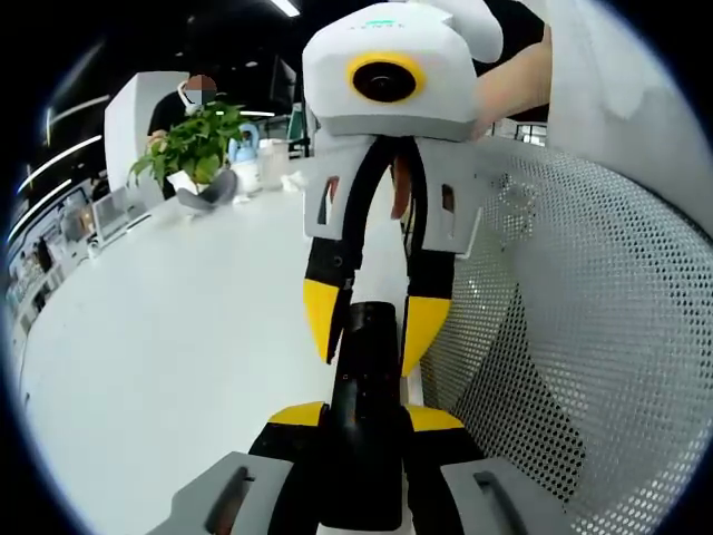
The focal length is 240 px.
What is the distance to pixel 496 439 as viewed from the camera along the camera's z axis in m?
0.116

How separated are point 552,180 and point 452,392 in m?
0.187

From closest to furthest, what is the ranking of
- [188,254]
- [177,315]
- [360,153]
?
1. [360,153]
2. [177,315]
3. [188,254]

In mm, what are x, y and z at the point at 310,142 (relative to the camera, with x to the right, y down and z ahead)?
(-456, -1138, 1527)

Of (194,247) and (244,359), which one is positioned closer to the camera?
(244,359)

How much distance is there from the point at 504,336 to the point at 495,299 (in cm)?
3.2

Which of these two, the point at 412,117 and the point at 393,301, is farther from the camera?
the point at 393,301

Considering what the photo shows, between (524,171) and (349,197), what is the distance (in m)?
0.168

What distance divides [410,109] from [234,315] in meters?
0.206

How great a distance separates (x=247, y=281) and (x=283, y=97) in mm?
1725

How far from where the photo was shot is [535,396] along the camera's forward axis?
114 millimetres

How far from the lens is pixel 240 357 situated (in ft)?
0.508

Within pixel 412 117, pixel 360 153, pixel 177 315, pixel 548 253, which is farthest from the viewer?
pixel 177 315

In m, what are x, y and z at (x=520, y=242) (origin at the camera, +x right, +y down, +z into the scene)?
(0.122, -0.038, 0.159)

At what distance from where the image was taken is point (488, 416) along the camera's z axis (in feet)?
0.432

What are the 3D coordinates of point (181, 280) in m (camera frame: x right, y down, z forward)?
(-0.245, -0.012, 0.235)

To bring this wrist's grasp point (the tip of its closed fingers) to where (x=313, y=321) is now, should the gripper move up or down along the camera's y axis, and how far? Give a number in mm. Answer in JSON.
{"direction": "up", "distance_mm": 33}

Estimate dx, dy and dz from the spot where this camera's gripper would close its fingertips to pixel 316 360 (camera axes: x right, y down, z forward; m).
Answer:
(-0.034, 0.000, 0.033)

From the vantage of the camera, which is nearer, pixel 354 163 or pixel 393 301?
pixel 354 163

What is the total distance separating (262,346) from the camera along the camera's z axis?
0.165 metres

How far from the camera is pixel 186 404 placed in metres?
0.115

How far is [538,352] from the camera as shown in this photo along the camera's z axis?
0.124m

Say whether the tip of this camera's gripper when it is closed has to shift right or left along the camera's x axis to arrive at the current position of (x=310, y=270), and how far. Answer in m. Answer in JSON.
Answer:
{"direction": "left", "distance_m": 0.029}

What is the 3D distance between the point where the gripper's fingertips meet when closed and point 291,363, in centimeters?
6.0

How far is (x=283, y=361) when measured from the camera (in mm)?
155

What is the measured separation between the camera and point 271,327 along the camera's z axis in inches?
7.15

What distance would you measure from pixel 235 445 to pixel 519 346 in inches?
7.69
